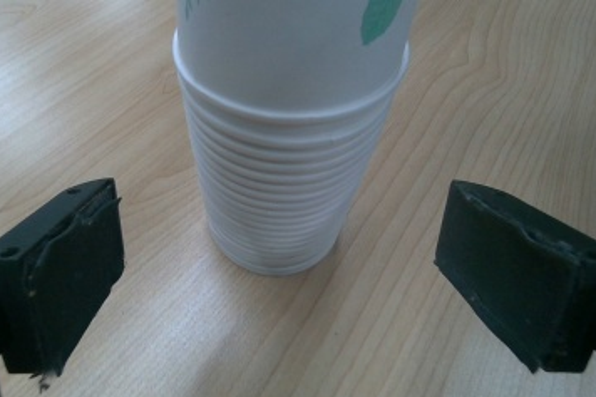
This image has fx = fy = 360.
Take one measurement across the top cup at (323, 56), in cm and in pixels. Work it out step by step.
Physical span ≈ 6.2 cm
Edges: (181, 56), (402, 56)
Span in the image = 402 − 181 = 221 px
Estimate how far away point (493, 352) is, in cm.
16.4
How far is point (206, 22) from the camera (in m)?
0.087
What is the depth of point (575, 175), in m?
0.220
